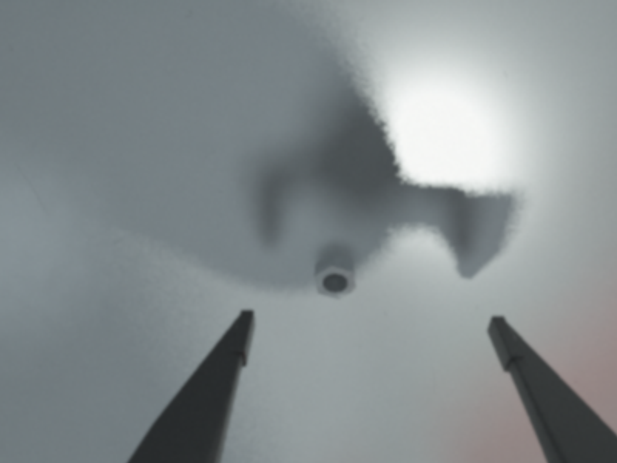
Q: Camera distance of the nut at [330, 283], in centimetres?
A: 16.7 cm
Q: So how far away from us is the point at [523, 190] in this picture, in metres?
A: 0.137 m
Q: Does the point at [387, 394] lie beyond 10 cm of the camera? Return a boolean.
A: True
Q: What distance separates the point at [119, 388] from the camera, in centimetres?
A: 22.7 cm
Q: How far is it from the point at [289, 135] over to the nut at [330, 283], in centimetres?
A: 6.7 cm
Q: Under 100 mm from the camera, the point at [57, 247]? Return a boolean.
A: False
